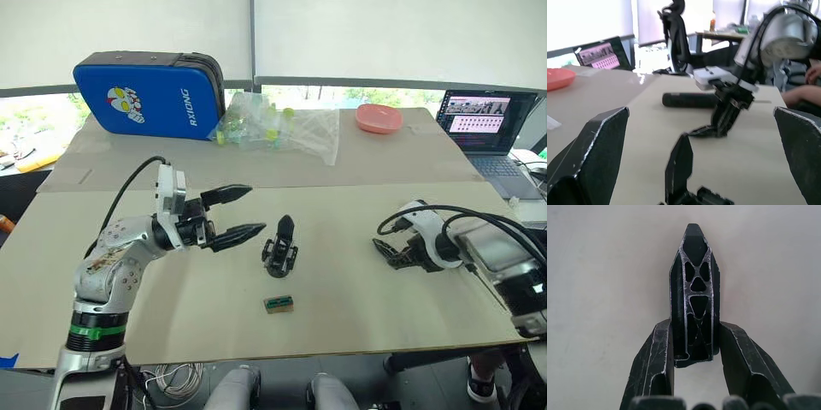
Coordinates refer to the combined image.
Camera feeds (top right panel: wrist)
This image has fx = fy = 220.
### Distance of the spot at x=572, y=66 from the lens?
~84.7 centimetres

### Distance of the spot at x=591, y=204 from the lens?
~6.4 centimetres

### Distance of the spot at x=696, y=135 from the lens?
~40.8 centimetres

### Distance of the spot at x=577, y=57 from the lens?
~91.5 centimetres

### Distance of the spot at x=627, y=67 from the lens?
~121.1 centimetres

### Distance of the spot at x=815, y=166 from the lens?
~7.2 centimetres

